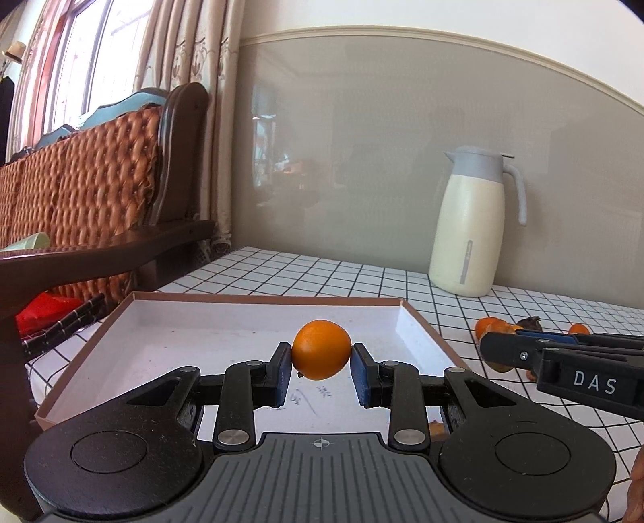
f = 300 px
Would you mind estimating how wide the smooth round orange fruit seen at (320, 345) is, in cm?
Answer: 2.9
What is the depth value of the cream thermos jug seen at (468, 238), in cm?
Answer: 48.4
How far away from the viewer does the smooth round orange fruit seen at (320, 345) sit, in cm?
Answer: 14.6
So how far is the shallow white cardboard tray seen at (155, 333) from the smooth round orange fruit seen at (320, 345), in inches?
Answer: 10.3
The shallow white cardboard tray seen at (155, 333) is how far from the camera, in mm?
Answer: 315
